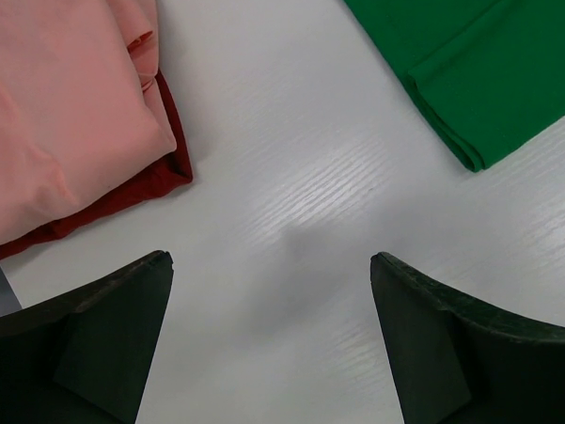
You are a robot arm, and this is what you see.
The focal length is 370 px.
depth reading for the spot at column 538, row 65 (inches): 8
measured depth of the spot at column 390, row 410 (inches): 9
the spot at column 221, row 191 distance from viewpoint (inches): 10
lens-to-spot at column 553, row 119 distance (inches): 8
the spot at column 253, row 296 vs the spot at column 486, row 157 nearer: spot at column 486, row 157
3D distance between the spot at column 486, row 157 and the spot at column 378, row 167 (inches): 2
the spot at column 378, row 167 depth estimate (inches): 9
